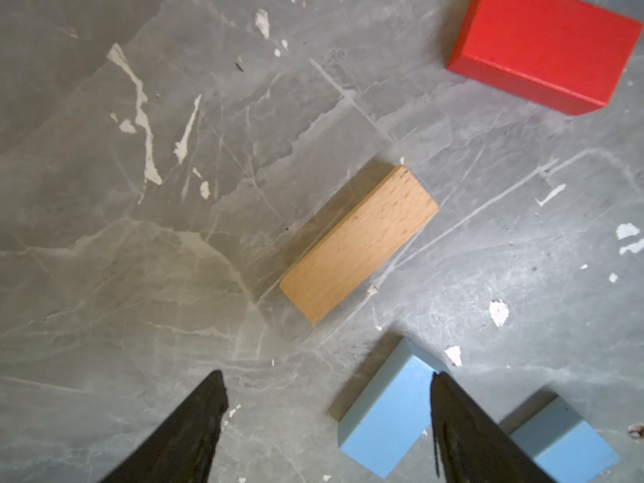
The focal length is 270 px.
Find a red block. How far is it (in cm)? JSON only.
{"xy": [550, 51], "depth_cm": 10.3}
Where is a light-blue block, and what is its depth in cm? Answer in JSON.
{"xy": [387, 420], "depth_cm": 13.0}
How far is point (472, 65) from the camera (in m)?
0.108
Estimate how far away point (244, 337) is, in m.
0.143
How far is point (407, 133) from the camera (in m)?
0.123
